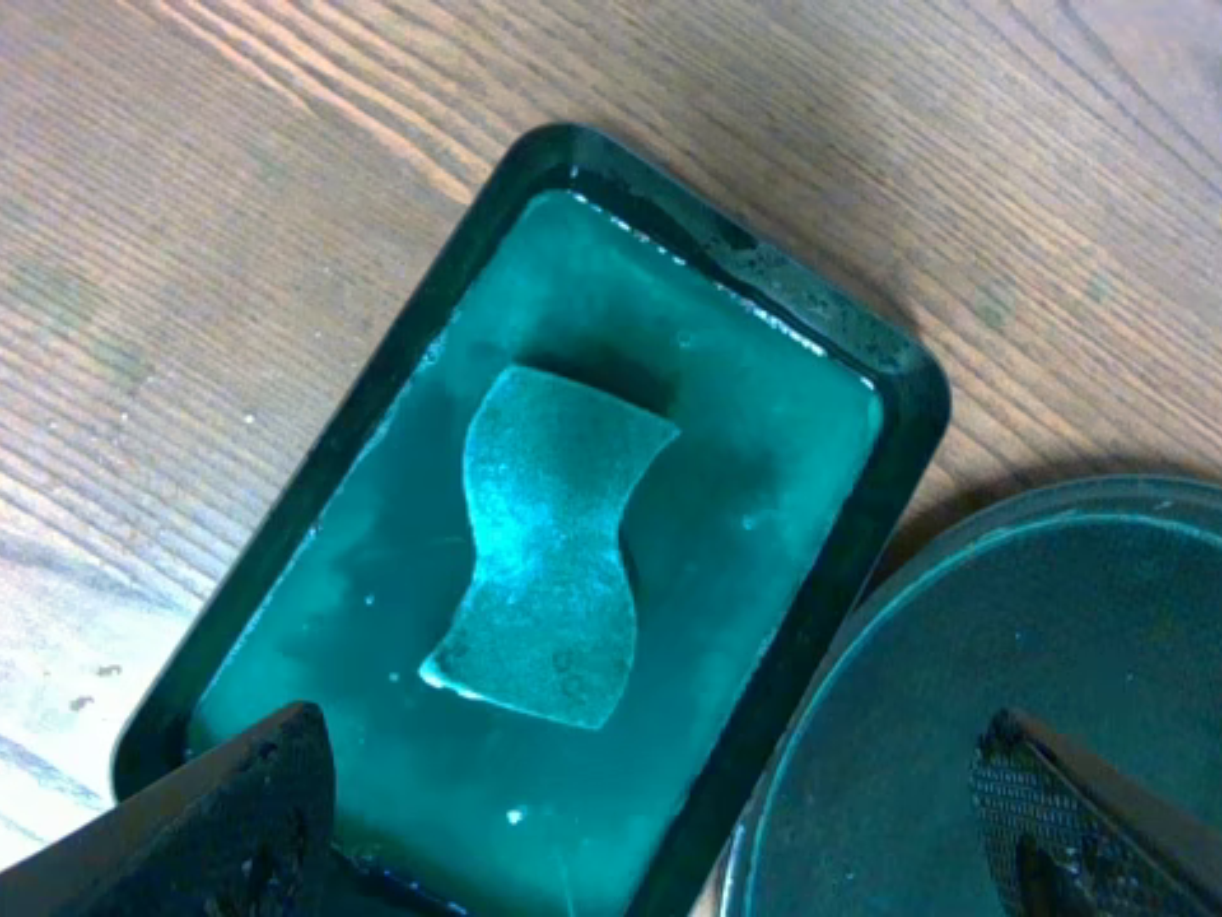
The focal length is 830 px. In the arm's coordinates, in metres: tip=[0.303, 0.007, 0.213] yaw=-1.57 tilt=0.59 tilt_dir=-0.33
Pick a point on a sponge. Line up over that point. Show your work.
Sponge: at (548, 551)
Where the gripper would land: (530, 612)
Error right in the image ≈ 0.005 m
Error up in the image ≈ 0.021 m
Image right, in the arm's axes = (cos(yaw), sin(yaw)) = (cos(-1.57), sin(-1.57)) = (0.001, -1.000)
Image up, in the arm's axes = (-sin(yaw), cos(yaw)) = (1.000, 0.001)
Move = error right × image right + error up × image up = 0.005 × (0.001, -1.000) + 0.021 × (1.000, 0.001) = (0.021, -0.005) m
New position = tip + move = (0.303, 0.007) + (0.021, -0.005) = (0.324, 0.002) m
Length of the move = √(0.021² + (-0.005)²) = 0.022 m
Lined up already (within 0.02 m)? 0.022 ≥ 0.02, so no
